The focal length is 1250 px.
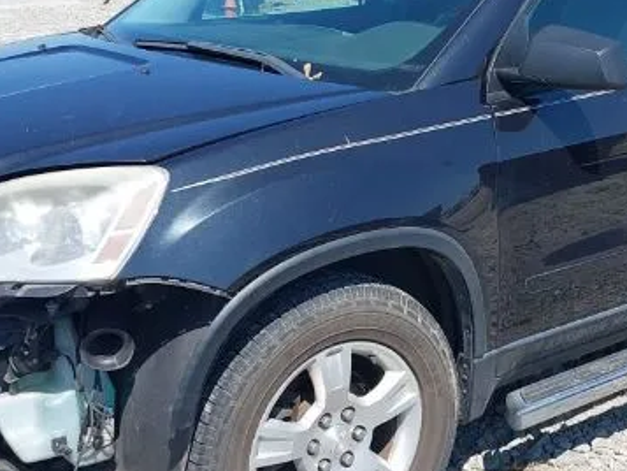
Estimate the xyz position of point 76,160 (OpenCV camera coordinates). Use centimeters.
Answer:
(-55, -18, 296)

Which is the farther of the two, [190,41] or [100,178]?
[190,41]

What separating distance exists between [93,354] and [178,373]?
198 mm

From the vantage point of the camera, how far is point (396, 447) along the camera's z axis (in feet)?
11.2

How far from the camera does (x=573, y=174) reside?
360 centimetres

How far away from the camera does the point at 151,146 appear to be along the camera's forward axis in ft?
9.87

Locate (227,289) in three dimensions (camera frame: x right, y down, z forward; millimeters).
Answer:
(-199, 124, 2936)

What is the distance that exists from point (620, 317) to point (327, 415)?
3.88 ft

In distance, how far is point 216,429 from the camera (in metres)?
3.02

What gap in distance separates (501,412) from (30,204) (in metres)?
2.17

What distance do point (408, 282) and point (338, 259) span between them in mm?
434

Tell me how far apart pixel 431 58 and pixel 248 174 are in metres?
0.75

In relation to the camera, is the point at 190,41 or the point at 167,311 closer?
the point at 167,311

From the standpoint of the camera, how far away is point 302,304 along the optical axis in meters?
3.11

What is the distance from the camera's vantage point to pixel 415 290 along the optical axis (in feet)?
11.5

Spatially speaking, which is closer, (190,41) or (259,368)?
(259,368)

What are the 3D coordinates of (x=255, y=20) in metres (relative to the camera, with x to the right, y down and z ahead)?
(-0.19, -0.71, 4.10)

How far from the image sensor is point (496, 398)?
464cm

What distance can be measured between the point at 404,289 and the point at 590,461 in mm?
1086

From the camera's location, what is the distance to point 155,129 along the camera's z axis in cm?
311

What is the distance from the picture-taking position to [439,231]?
3308mm
